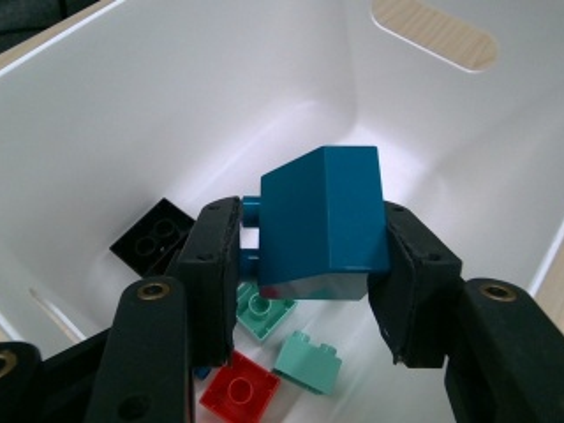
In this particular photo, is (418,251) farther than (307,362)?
No

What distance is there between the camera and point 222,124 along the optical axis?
0.273 meters

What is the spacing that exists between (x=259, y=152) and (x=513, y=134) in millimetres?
170

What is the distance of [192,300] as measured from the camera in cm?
7.6

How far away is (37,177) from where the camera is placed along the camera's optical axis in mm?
171

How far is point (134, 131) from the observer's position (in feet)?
0.685

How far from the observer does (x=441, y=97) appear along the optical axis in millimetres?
262

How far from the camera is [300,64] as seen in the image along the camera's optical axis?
0.957 ft

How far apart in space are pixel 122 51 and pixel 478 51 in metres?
0.359

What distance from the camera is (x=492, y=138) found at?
0.249 metres

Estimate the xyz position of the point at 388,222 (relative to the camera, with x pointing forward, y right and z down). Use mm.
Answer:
(92, 25, 3)

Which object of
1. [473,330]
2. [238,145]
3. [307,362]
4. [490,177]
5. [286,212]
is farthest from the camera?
[238,145]

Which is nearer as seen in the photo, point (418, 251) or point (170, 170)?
point (418, 251)

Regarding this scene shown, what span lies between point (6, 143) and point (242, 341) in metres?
0.160

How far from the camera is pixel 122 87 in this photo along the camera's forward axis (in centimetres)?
18.5

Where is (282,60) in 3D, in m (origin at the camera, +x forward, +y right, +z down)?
(0.281, 0.000, -0.111)

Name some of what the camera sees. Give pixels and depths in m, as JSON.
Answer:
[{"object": "black brick", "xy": [152, 237], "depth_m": 0.238}, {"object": "dark teal brick", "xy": [325, 219], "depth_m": 0.091}, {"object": "white bin", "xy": [57, 97], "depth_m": 0.159}, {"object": "red brick", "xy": [240, 388], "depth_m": 0.205}]

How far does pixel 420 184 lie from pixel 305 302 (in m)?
0.129
